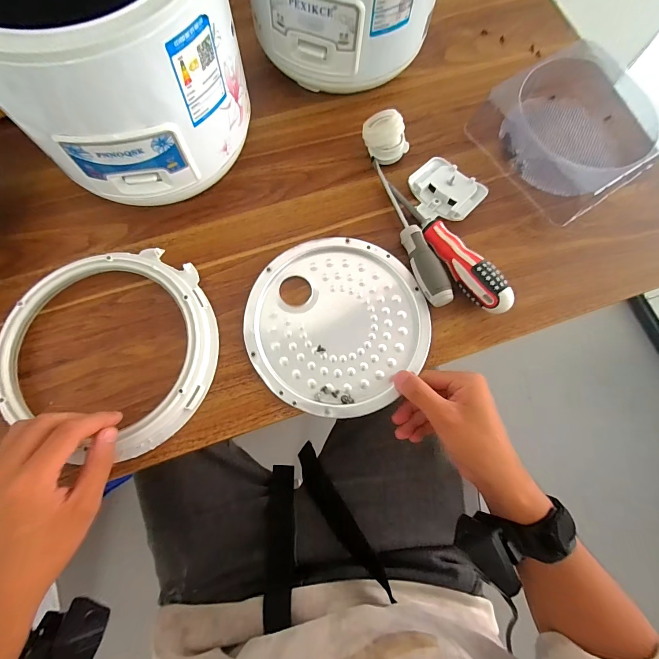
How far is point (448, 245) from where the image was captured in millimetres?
346

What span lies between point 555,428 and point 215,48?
62.43 inches

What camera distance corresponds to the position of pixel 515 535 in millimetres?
296

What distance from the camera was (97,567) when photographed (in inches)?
37.68

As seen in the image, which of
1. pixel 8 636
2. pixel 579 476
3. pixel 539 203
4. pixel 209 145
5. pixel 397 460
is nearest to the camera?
pixel 8 636

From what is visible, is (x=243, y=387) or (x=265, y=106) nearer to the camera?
(x=243, y=387)

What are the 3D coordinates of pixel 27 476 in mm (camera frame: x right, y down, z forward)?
(-198, 96, 222)

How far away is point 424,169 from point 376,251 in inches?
4.61

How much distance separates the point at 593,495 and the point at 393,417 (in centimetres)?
133.4

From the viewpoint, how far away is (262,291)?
0.345m

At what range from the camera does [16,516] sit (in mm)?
217

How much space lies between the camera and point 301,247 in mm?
359

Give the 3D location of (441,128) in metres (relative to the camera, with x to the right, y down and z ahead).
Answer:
(0.136, -0.245, 0.417)

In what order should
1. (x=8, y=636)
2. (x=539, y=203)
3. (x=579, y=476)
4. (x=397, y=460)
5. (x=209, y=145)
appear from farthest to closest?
(x=579, y=476), (x=397, y=460), (x=539, y=203), (x=209, y=145), (x=8, y=636)

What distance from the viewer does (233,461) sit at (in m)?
0.510

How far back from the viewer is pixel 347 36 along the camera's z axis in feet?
1.106

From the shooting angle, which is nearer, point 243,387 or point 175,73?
point 175,73

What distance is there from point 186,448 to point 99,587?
3.337ft

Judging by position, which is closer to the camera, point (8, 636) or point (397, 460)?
point (8, 636)

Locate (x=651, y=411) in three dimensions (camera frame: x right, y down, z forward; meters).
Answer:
(1.034, 0.262, 1.114)

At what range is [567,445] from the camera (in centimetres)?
131.6

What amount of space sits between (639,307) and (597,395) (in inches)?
13.14

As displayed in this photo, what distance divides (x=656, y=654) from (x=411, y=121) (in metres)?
0.549
